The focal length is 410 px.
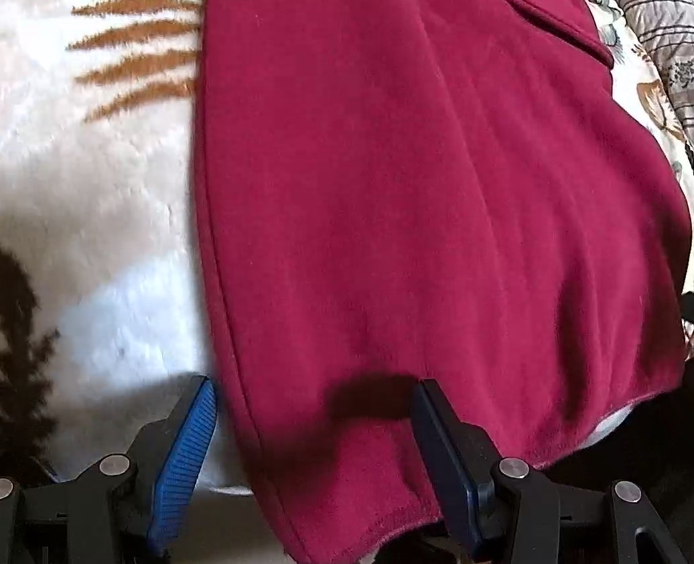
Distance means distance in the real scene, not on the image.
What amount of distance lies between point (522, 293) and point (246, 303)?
114 millimetres

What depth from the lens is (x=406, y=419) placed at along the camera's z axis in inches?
5.02

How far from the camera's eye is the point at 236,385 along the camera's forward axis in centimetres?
11.1

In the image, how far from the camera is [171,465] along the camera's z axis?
0.08 metres

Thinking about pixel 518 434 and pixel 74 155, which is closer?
pixel 74 155

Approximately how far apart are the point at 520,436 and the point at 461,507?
0.312 ft

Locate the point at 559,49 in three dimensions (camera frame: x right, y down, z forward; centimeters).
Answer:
(17.1, -18.1, 25.6)

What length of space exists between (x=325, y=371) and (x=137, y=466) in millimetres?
62

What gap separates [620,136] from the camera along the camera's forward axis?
21.9cm

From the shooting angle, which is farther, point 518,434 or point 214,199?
point 518,434

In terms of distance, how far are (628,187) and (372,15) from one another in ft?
0.64

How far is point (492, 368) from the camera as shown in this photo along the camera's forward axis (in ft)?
0.48

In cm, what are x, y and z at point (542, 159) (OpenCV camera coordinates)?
(9.8, -6.1, 18.3)

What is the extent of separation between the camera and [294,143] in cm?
12.6

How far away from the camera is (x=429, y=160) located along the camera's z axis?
13.9cm

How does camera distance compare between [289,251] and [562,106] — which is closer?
[289,251]

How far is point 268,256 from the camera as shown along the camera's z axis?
4.58 inches

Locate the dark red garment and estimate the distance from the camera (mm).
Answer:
(384, 153), 136 mm
